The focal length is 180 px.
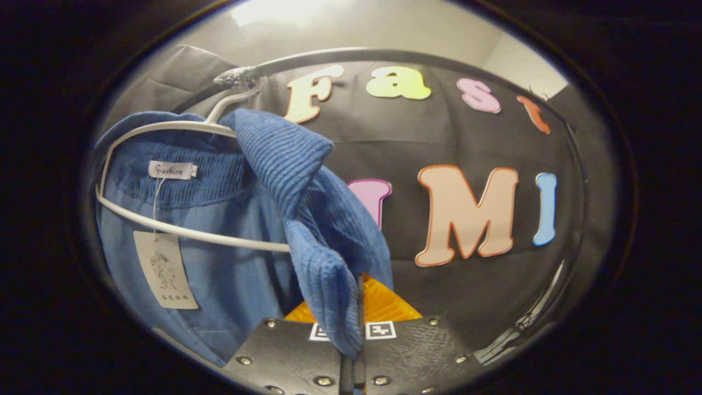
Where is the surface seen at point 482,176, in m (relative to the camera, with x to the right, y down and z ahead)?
(0.384, -0.083, 0.413)

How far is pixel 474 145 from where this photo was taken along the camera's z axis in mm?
430

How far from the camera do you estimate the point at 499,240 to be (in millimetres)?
377

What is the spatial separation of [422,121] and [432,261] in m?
0.475

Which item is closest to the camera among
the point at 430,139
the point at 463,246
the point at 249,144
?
the point at 249,144

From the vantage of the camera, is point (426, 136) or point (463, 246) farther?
point (426, 136)

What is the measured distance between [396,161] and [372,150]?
3.12 inches

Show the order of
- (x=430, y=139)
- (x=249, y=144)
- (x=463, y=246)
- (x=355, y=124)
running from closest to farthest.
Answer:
(x=249, y=144) → (x=463, y=246) → (x=430, y=139) → (x=355, y=124)

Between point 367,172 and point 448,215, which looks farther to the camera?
point 367,172

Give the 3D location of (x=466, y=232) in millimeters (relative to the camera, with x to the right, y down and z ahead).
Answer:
(311, 97, 401)

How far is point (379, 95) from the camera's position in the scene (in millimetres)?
516

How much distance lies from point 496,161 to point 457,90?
0.357 m

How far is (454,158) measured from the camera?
17.27 inches

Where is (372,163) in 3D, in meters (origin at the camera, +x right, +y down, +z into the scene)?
(0.056, -0.124, 0.488)

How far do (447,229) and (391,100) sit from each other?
1.646 ft

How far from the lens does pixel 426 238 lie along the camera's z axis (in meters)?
0.428

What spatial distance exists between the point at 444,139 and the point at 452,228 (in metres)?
0.301

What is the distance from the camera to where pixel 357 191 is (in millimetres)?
482

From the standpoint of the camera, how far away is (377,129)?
50.0 cm

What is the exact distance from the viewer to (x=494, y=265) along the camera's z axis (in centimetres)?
37.2

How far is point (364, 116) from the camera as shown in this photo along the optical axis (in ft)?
1.691

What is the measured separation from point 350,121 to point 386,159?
0.647 feet
